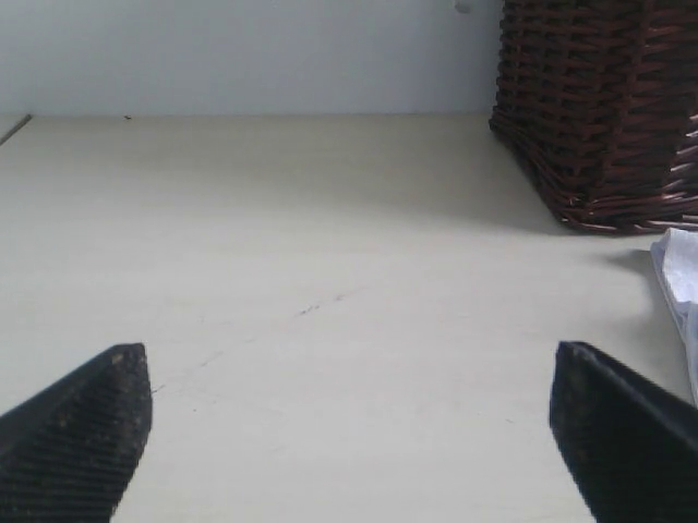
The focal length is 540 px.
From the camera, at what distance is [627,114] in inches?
15.38

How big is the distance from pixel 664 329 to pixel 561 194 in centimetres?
14.1

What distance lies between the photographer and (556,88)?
45.2 cm

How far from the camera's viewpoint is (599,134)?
41.1 cm

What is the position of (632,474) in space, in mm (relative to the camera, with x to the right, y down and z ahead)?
(47, 40, 90)

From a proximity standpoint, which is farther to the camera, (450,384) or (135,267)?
(135,267)

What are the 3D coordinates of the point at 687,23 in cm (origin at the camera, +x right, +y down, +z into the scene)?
(22.3, -14.0, 35.4)

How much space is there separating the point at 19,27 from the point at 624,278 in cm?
66.2

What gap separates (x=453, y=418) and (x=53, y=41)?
594mm

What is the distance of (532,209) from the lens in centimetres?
48.5

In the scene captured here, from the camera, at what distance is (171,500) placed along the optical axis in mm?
265

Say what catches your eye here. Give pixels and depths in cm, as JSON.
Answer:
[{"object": "T-shirt", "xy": [682, 274], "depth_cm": 40.2}]

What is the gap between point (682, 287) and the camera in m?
0.390

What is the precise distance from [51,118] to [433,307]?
0.543 metres

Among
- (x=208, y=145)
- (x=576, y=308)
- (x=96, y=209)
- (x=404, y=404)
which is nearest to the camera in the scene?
(x=404, y=404)

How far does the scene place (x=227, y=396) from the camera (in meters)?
0.316

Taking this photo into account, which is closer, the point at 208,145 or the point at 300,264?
the point at 300,264

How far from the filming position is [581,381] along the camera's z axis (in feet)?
0.347
